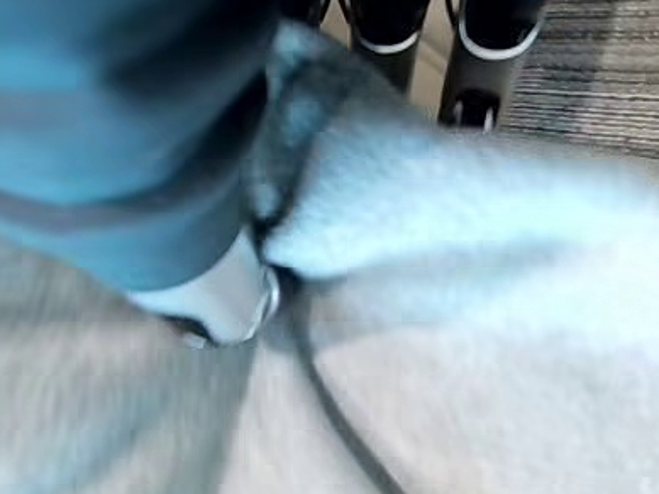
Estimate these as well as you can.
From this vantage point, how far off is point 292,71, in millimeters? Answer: around 97 mm
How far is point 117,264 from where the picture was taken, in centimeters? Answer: around 7.3 cm
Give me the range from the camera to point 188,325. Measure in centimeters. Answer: around 8.7 cm
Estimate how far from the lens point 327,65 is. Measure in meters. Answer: around 0.099 m
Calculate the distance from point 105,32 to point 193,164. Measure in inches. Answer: around 0.8 in
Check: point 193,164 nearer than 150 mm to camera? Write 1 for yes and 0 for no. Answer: 1
